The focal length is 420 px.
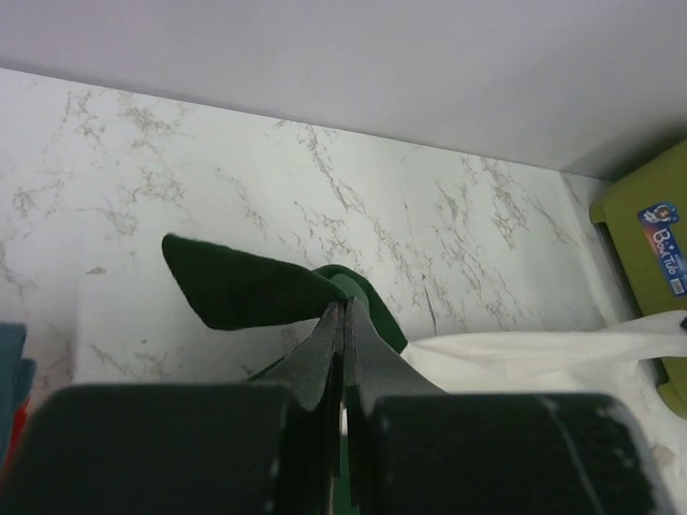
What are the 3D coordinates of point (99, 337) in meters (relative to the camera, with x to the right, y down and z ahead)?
(-0.174, 0.054, 0.290)

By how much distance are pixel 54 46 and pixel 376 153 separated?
0.31m

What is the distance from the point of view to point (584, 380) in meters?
0.48

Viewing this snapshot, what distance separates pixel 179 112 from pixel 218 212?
10.8cm

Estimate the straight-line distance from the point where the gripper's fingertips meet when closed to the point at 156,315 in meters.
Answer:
0.22

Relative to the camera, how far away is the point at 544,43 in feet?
1.32

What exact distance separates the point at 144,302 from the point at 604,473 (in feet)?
1.08

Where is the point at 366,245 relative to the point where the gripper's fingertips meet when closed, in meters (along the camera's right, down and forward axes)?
(0.019, -0.033, 0.274)

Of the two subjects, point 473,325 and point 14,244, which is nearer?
point 14,244

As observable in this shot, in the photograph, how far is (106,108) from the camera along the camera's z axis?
356 millimetres

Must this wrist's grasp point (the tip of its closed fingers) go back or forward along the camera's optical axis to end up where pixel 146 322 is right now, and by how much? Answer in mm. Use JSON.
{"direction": "forward", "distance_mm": 157}

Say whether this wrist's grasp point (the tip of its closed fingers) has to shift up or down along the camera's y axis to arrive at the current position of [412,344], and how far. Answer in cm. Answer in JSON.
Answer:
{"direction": "down", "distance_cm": 6.0}

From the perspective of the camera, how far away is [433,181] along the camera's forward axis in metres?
0.51

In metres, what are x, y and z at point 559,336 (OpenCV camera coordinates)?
(0.220, 0.081, 0.437)

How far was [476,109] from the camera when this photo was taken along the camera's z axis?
1.578 ft

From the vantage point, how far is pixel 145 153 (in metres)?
0.36

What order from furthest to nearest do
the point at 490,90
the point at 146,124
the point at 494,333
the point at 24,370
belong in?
the point at 490,90 → the point at 494,333 → the point at 146,124 → the point at 24,370

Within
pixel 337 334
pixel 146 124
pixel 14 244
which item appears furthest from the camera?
pixel 146 124

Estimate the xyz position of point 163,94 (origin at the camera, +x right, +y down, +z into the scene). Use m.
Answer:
(-0.172, -0.152, 0.387)

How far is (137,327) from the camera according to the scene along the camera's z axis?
0.30 meters

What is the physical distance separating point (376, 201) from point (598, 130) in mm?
340

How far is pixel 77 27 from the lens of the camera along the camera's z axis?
31.4cm

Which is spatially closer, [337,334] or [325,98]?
[337,334]

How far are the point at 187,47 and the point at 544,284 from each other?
468 millimetres

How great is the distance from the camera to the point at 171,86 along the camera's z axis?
379mm

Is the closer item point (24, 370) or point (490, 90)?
point (24, 370)

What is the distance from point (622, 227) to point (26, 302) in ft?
2.21
